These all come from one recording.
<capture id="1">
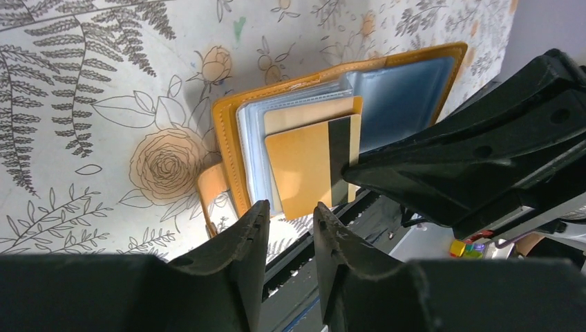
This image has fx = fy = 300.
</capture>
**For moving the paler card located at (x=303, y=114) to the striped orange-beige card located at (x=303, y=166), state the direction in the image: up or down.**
Down

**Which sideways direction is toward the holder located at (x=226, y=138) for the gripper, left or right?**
Left

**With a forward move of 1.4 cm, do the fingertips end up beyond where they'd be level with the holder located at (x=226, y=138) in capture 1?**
No

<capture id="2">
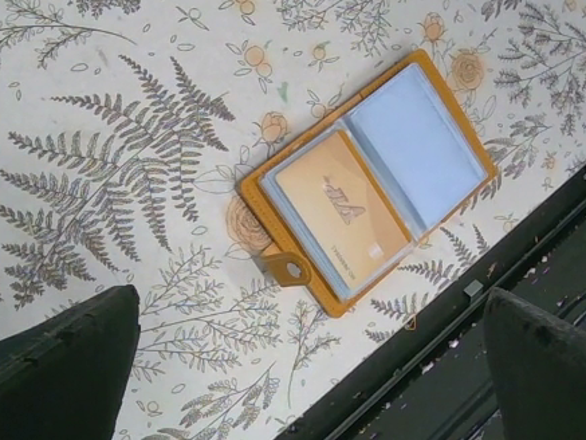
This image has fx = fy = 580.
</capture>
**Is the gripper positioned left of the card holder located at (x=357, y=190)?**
Yes

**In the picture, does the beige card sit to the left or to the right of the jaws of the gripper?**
Right

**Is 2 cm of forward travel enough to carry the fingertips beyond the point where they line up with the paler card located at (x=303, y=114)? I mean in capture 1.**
No

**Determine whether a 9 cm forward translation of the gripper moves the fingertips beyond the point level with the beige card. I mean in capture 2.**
No

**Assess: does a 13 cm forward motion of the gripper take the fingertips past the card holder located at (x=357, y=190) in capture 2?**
No

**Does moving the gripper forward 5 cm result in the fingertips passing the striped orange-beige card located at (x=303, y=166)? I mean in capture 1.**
Yes

